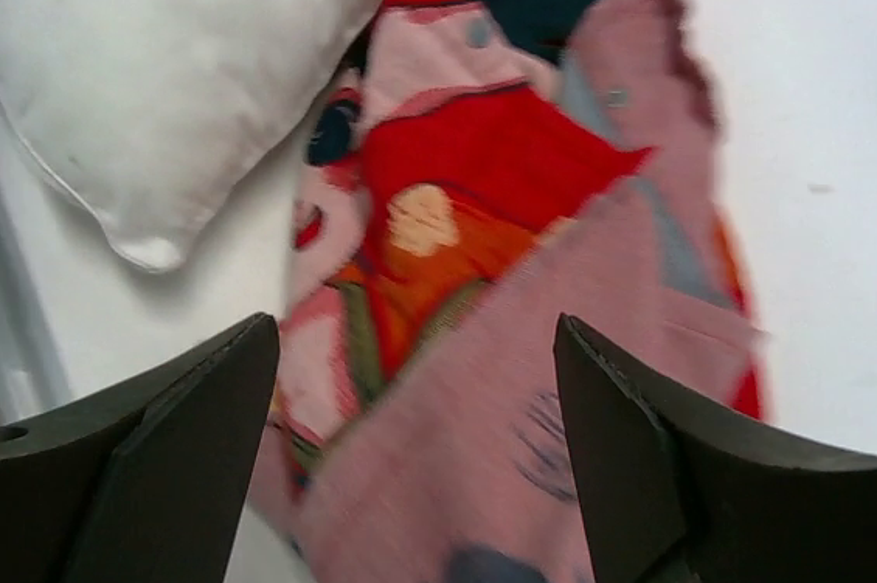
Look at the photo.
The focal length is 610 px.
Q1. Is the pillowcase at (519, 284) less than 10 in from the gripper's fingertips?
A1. yes

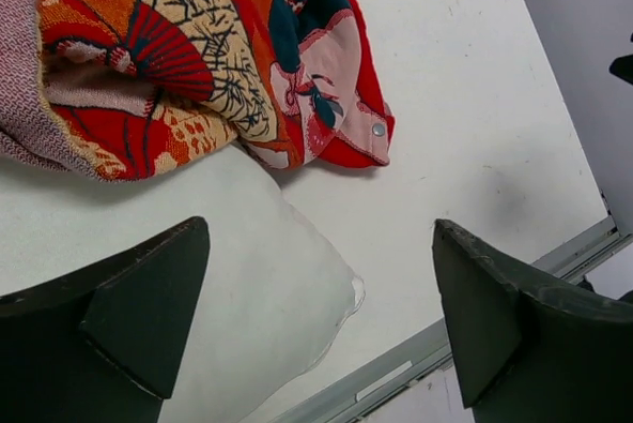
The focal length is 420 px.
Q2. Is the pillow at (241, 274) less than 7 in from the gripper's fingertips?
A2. yes

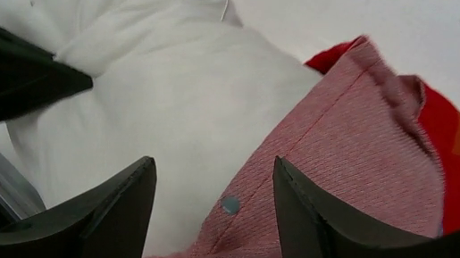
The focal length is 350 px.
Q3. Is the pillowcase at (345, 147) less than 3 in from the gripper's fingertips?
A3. no

